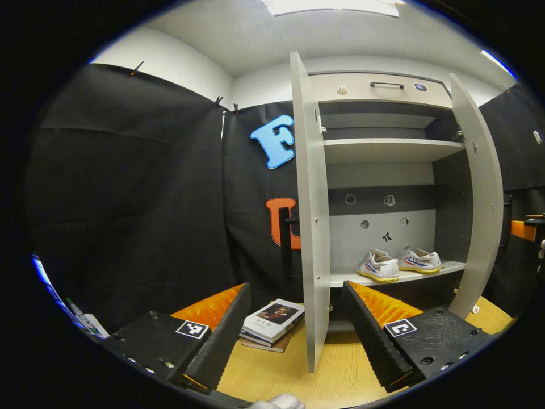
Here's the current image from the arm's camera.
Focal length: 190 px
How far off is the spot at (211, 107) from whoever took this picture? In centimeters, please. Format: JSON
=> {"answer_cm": 90.4}
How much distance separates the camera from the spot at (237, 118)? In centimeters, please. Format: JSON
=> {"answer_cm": 101.4}
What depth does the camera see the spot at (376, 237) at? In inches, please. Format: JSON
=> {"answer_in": 23.2}
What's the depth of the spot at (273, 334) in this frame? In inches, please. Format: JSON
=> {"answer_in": 16.8}
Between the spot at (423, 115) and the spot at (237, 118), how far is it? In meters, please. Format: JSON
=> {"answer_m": 1.003}
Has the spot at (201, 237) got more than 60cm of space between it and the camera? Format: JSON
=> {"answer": true}
